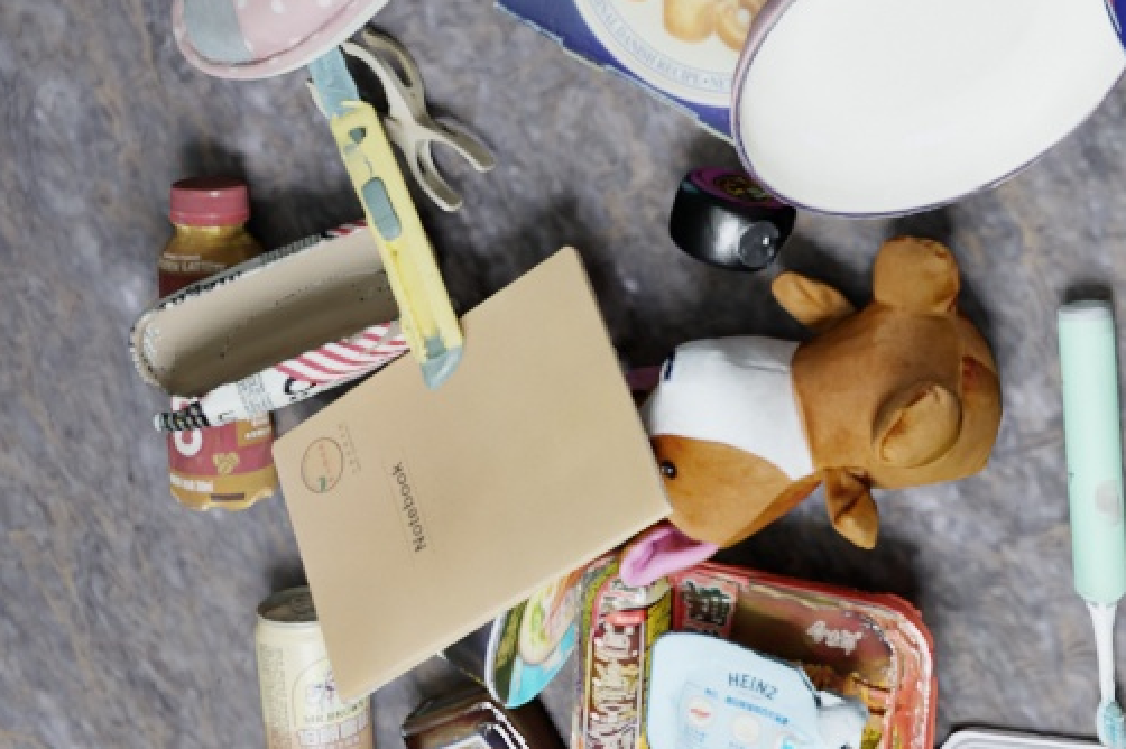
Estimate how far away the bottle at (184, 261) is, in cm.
110.1
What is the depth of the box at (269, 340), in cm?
105.2
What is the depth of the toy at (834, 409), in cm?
97.4
